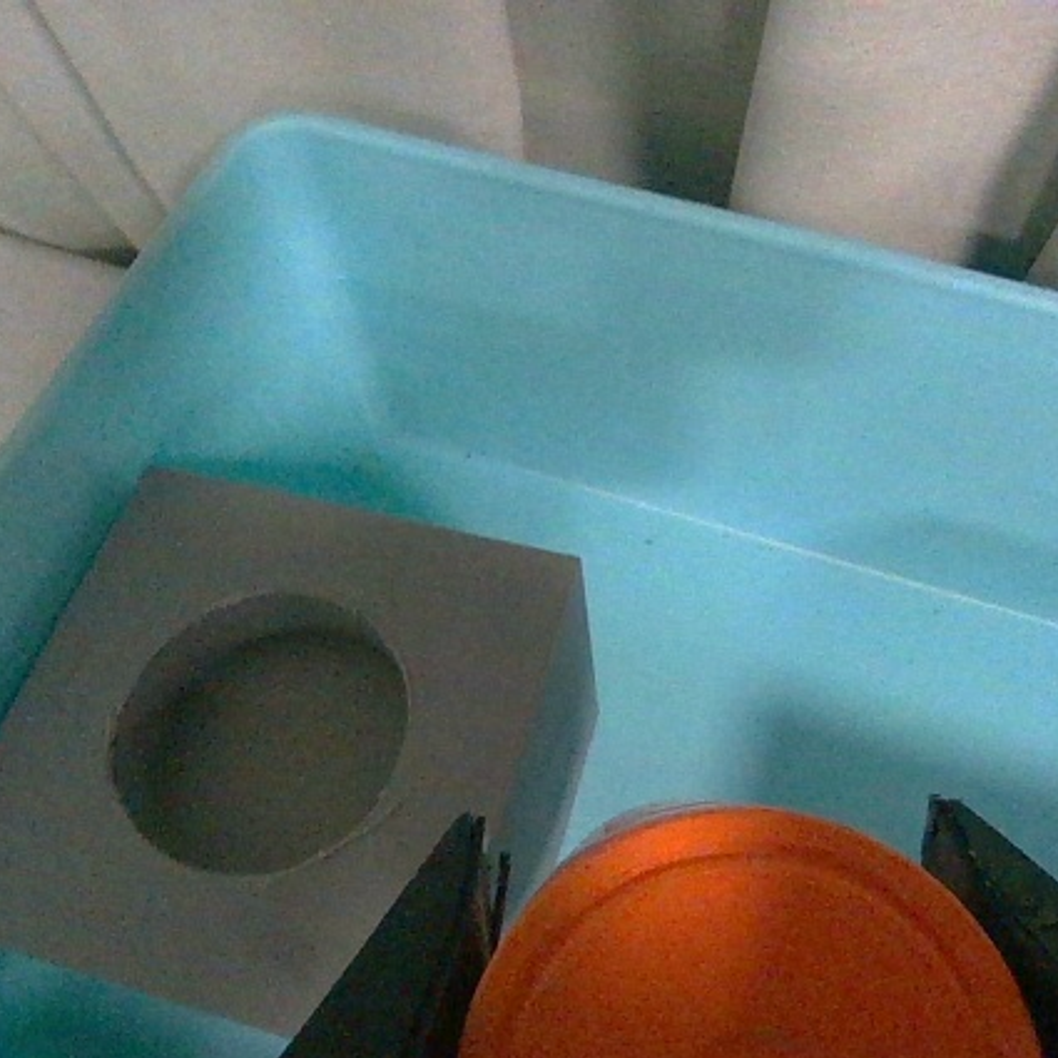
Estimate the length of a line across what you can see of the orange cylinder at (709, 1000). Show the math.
Physical size ≈ 4.1 cm
Edge pixels: (474, 1000), (1021, 1000)
Size in the image = 1021 - 474 = 547 px
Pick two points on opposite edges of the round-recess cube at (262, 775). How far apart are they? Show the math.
Physical size ≈ 8.8 cm
Edge pixels: (191, 1005), (345, 508)
Size in the image = sqrt((345 - 191)^2 + (1005 - 508)^2) = 520 px
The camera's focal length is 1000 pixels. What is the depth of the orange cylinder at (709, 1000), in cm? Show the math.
Depth = focal length * physical size / size in the image = 1000 * 4.1 / 547 = 7.5 cm
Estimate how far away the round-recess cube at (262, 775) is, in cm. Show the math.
Depth = focal length * physical size / size in the image = 1000 * 8.8 / 520 = 16.9 cm
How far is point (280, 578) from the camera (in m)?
0.18
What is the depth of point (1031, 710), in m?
0.25
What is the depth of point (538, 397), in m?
0.25
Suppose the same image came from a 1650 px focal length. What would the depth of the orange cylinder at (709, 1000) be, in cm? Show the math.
Depth = focal length * physical size / size in the image = 1650 * 4.1 / 547 = 12.4 cm
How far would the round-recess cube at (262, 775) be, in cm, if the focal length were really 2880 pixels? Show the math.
Depth = focal length * physical size / size in the image = 2880 * 8.8 / 520 = 48.7 cm
